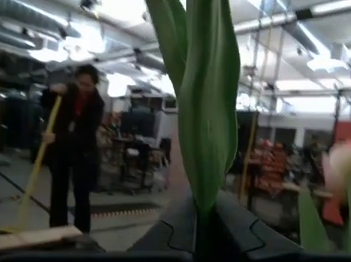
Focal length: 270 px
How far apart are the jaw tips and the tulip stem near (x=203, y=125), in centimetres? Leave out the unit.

3.3

